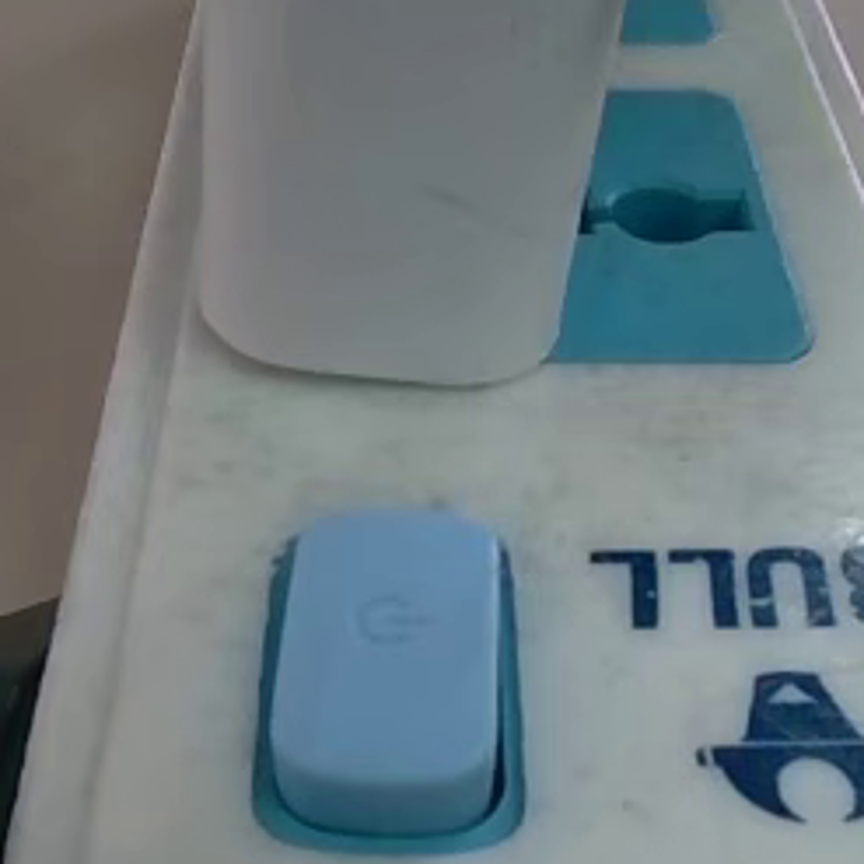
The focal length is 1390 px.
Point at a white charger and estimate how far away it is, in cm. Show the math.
Location: (369, 29)
Endpoints: (200, 28), (616, 33)
Apparent size = sqrt((616 - 200)^2 + (33 - 28)^2) = 416 px
Physical size: about 2.3 cm
Depth = focal length * physical size / apparent size = 1390 * 2.3 / 416 = 7.7 cm
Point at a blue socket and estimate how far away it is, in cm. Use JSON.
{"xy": [687, 236], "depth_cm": 10.3}
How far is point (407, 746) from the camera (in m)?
0.067
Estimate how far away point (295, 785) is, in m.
0.066
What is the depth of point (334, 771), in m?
0.066
